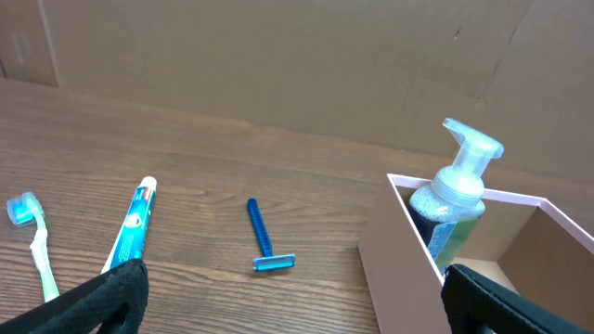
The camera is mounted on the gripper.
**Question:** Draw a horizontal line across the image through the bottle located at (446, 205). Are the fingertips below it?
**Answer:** Yes

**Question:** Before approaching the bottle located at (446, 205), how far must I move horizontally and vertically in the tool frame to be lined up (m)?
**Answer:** 0.134 m right / 0.077 m down

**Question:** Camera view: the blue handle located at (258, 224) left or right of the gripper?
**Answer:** Left

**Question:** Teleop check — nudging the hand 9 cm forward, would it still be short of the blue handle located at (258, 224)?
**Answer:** Yes

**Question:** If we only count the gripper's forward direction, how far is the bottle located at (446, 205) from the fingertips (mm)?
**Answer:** 158 mm

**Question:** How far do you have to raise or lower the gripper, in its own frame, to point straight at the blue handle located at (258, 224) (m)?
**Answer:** 0.141 m down

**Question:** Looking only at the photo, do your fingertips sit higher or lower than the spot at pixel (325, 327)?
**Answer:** Higher

